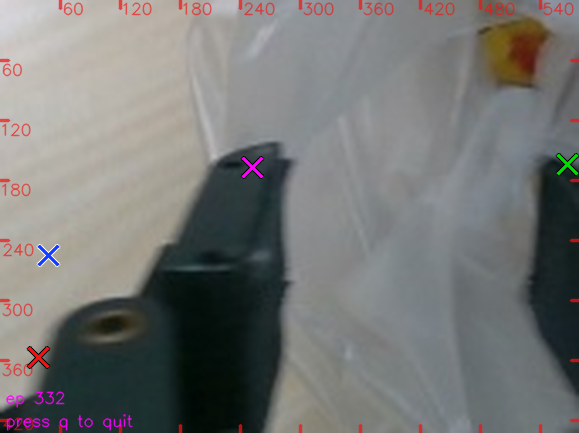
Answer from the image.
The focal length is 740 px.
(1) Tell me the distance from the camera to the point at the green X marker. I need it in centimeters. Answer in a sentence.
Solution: The point at the green X marker sits 9.5cm from the camera.
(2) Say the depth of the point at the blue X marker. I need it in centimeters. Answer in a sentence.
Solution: In camera coordinates, the point at the blue X marker has a depth of 19.2cm.
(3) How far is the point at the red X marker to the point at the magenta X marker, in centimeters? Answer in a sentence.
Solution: The actual distance between the point at the red X marker and the point at the magenta X marker is close to 10.0cm.
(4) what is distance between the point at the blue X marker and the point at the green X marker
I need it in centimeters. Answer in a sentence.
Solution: The distance from the point at the blue X marker to the point at the green X marker is 13.8cm.
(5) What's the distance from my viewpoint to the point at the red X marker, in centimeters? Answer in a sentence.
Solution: From the viewpoint of this photo, the point at the red X marker is 17.8cm away.
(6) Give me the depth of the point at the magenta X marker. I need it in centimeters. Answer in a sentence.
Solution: The estimated depth of the point at the magenta X marker from the camera is 10.2cm.
